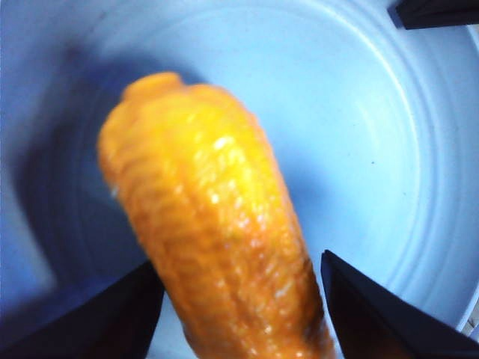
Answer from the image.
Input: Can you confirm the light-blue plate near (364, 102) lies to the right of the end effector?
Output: Yes.
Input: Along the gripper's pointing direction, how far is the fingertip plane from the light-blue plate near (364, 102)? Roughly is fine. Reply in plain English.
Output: The approach-axis offset between the TCP and the light-blue plate near (364, 102) is 0.05 meters.
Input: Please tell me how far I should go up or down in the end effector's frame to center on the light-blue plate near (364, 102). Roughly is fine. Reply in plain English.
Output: In the end effector's frame, the vertical correction needed to align with the light-blue plate near (364, 102) is 0.05 meters up.
